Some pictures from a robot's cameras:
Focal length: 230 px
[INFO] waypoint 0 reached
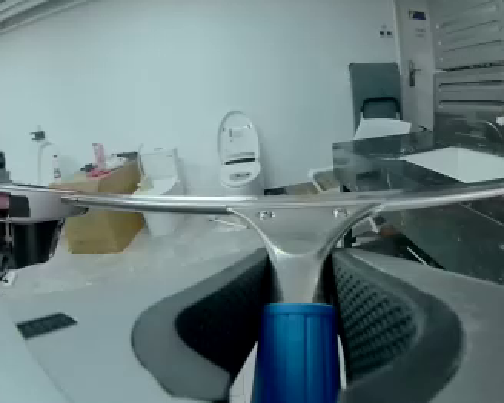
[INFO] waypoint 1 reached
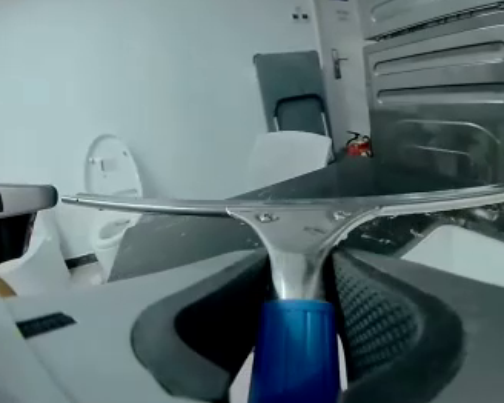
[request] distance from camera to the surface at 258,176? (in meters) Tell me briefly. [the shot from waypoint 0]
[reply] Approximately 2.25 meters.
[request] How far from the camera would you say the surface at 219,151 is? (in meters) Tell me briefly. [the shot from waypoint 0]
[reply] About 2.44 meters from the camera.
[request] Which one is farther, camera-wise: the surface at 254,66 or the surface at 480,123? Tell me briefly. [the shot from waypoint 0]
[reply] The surface at 254,66 is further away.
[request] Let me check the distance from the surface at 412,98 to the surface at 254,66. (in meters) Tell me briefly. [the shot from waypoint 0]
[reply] 2.14 meters or so.
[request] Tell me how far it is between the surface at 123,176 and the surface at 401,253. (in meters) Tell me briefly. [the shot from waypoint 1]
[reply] The distance is about 1.98 meters.
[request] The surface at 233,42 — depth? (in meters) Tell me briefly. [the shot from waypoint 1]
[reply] It's 1.76 meters away.
